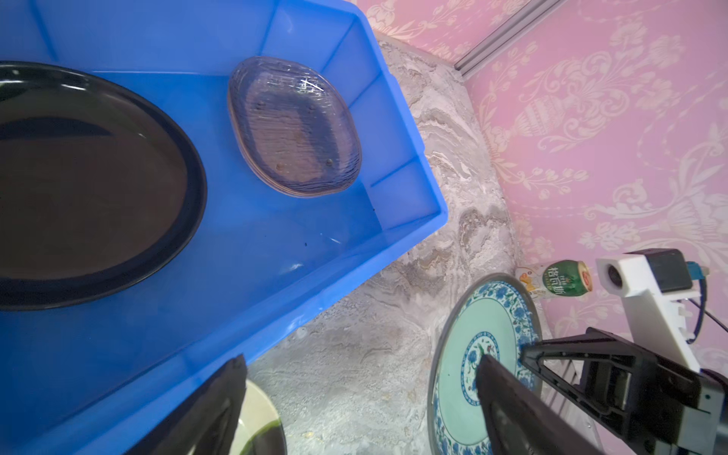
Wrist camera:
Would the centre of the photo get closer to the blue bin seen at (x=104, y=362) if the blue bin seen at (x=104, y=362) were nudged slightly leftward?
no
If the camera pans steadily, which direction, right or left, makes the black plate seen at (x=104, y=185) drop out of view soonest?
right
